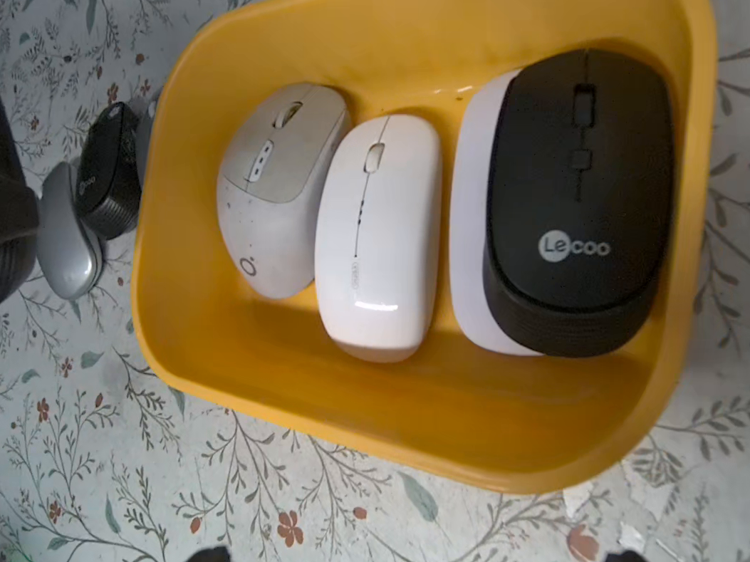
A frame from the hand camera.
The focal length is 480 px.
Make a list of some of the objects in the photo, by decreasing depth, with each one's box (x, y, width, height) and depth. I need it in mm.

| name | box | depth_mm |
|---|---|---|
| white computer mouse | [217, 83, 133, 216] | 238 |
| white computer mouse | [315, 115, 127, 248] | 212 |
| white computer mouse | [449, 70, 91, 286] | 201 |
| black computer mouse | [484, 50, 191, 307] | 151 |

